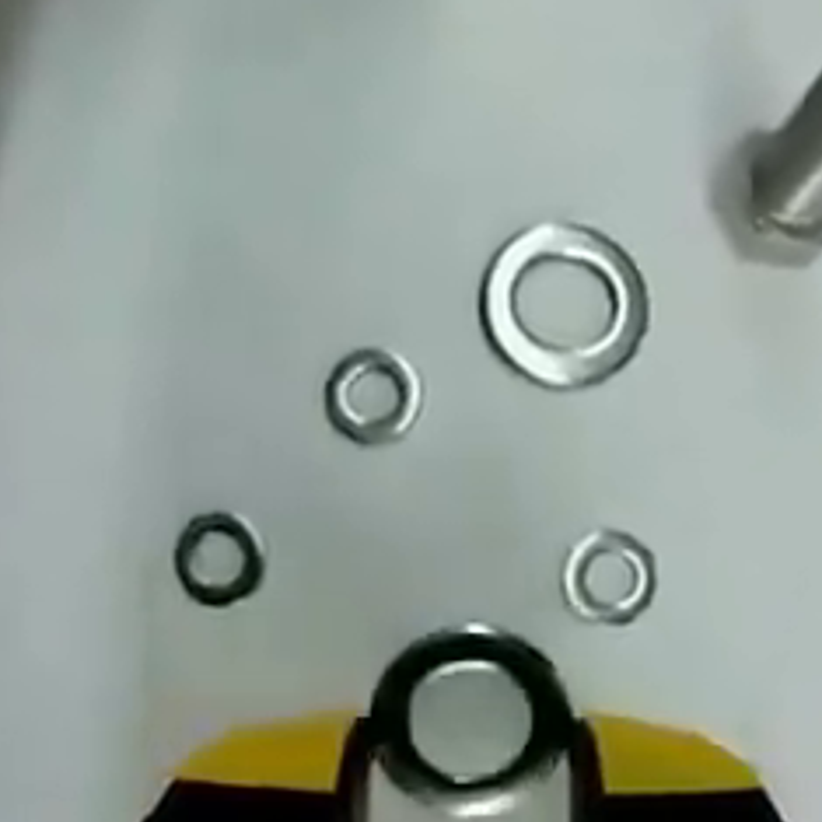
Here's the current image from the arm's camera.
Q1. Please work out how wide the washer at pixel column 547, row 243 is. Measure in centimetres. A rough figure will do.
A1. Looks like 4 cm.

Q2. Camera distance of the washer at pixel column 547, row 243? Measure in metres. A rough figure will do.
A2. I'd estimate 0.16 m.

